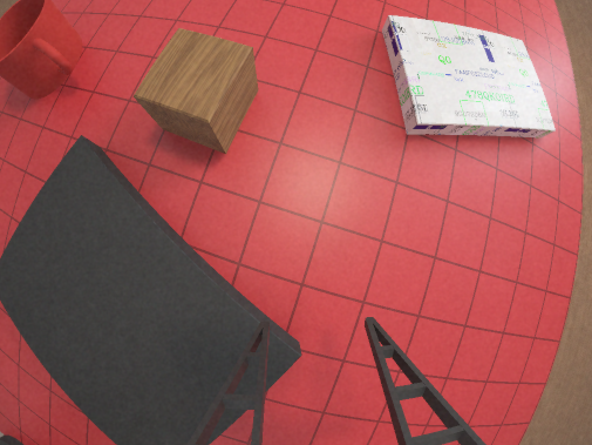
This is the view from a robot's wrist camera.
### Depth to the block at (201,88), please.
about 169 mm

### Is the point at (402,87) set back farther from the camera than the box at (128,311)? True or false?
true

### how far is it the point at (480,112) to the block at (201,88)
about 224 mm

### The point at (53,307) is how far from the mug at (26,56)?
about 219 mm

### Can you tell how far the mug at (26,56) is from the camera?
about 167 mm

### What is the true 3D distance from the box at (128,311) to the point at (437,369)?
about 244 mm

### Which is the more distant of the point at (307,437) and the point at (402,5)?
the point at (402,5)

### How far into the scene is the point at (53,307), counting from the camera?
about 177 mm

